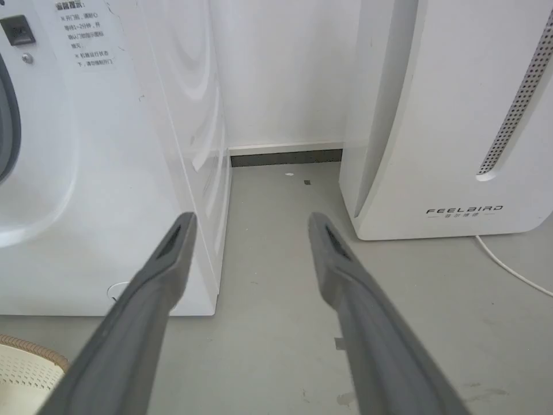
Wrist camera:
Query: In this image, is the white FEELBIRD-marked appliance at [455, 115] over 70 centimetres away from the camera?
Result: no
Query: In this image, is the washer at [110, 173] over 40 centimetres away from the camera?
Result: no
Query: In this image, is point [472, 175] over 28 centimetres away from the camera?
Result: yes
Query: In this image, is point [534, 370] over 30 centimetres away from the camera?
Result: yes
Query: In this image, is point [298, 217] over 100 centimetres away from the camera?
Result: no
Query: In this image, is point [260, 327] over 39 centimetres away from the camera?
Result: yes
